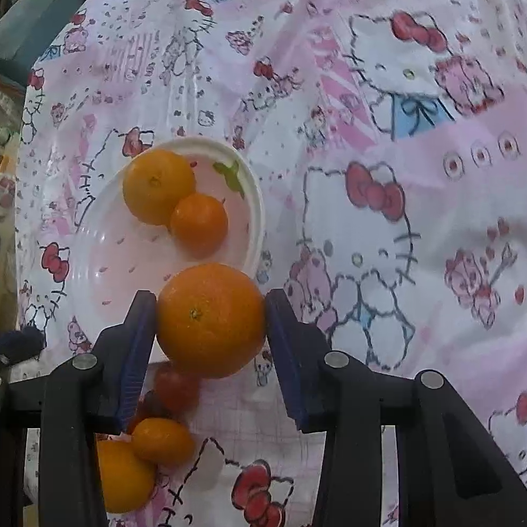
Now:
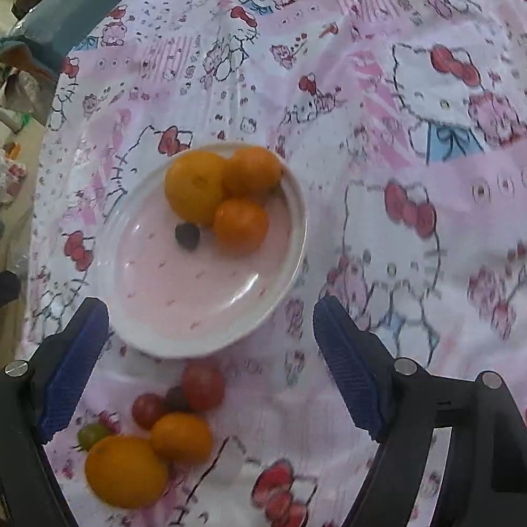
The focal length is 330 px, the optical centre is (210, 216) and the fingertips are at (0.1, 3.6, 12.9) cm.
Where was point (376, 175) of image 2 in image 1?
[336, 158]
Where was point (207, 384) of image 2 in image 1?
[180, 387]
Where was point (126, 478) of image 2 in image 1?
[114, 482]
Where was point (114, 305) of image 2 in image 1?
[90, 314]
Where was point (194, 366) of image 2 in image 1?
[167, 370]
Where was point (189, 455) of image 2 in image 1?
[171, 458]
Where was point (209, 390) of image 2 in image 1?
[183, 393]
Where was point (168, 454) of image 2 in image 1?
[150, 458]
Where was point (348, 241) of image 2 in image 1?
[308, 232]
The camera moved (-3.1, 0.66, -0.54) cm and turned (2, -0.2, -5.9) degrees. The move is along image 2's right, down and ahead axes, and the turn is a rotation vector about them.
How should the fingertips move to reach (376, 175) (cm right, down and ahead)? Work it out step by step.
Match in image 1: (336, 158)
Lens distortion: too large to triangulate
Depth by eye ≈ 21.5 cm
Right of the camera ≈ 11.9 cm
Down from the camera ≈ -3.0 cm
From the fingertips = (right, down, depth) − fingertips = (11.9, -3.0, 21.5) − (0.1, 3.6, 12.9) = (11.8, -6.6, 8.6) cm
Would closing now pinch that exact spot? no
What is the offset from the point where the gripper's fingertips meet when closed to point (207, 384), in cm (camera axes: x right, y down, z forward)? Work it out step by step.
Match in image 1: (180, 387)
Lens distortion: too large to triangulate
Depth by eye ≈ 20.2 cm
Right of the camera ≈ -0.2 cm
Down from the camera ≈ 11.3 cm
From the fingertips = (right, down, depth) − fingertips = (-0.2, 11.3, 20.2) − (0.1, 3.6, 12.9) = (-0.3, 7.7, 7.3) cm
Would closing now pinch that exact spot? no
